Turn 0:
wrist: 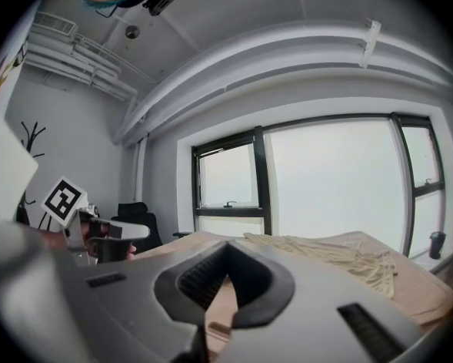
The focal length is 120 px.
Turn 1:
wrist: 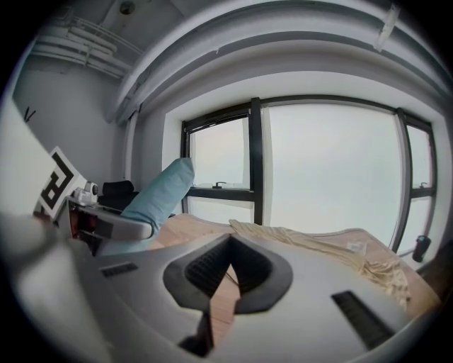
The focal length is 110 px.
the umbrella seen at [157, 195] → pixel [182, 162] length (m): 0.073
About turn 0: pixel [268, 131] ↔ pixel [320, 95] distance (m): 0.622
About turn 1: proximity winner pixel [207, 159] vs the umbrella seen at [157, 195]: umbrella seen at [157, 195]
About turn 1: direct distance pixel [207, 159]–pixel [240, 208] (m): 0.642
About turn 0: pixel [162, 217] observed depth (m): 1.355
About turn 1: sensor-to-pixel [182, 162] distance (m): 0.187
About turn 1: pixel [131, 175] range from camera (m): 1.185
